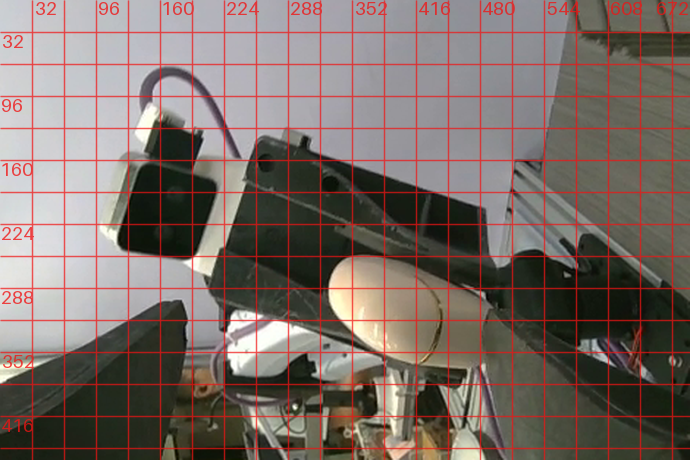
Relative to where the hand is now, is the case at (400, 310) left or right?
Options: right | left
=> right
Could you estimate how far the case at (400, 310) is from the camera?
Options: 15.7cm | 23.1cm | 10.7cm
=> 15.7cm
